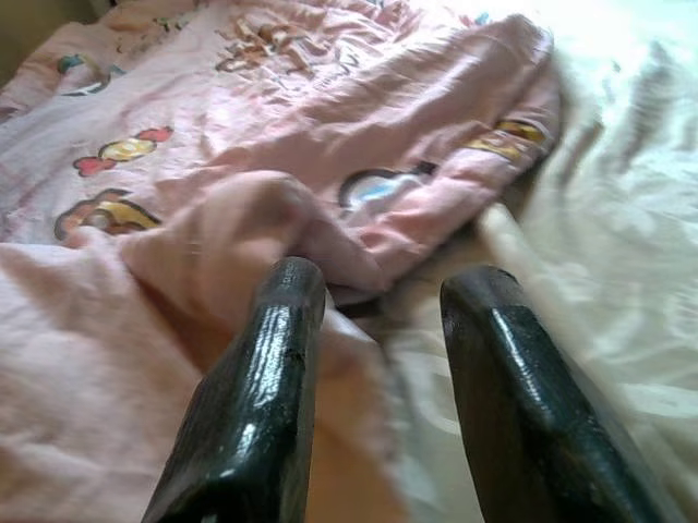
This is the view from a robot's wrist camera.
how far is it the point at (262, 329) to the point at (167, 131)
a: 55 cm b: 97 cm
a
Which of the point at (167, 131) or the point at (646, 295) is the shorter distance from the camera?
a: the point at (167, 131) b: the point at (646, 295)
b
Need depth of the point at (345, 120) from the camera.
a: 73 cm b: 9 cm c: 36 cm d: 18 cm
c
What is the depth value of the point at (262, 329)?
a: 7 cm b: 4 cm
a
How far does the point at (392, 140) lie from the point of view of this shot?
a: 63 cm b: 35 cm c: 20 cm
b
Please verify whether the lens is less than 10 cm from the point at (424, 363).
a: Yes b: No
b
What's the camera depth reading for the point at (600, 48)?
a: 156 cm b: 76 cm c: 53 cm d: 109 cm
c
Estimate the distance that separates the point at (345, 120) and the point at (600, 48).
a: 384 cm b: 178 cm c: 38 cm d: 83 cm
c
